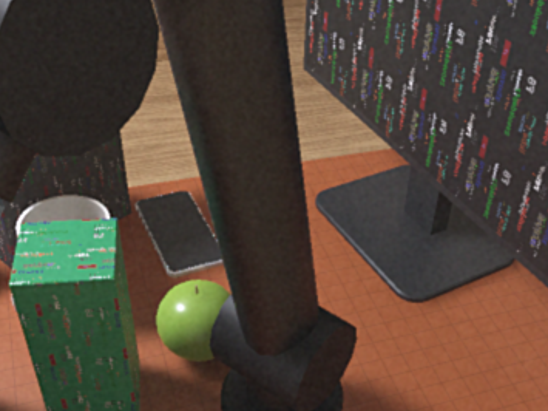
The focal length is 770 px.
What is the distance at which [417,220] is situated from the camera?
0.93m

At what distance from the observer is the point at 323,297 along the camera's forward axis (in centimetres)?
84.2

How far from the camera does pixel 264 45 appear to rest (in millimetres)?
407

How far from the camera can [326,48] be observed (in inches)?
39.11

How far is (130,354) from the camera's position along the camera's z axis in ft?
2.21

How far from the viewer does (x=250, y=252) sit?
1.697ft

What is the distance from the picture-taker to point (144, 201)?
0.96 m

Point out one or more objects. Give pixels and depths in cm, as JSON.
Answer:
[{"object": "phone", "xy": [179, 234], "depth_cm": 91.0}, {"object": "monitor", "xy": [493, 62], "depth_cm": 72.1}, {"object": "box", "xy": [77, 322], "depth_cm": 61.9}]

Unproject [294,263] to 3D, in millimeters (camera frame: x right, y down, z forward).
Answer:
(14, 41, 537)

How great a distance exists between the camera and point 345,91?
0.98 m

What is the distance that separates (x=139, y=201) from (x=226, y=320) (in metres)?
0.35

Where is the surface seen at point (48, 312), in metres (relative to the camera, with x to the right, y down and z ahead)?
(-0.173, 0.083, 0.609)
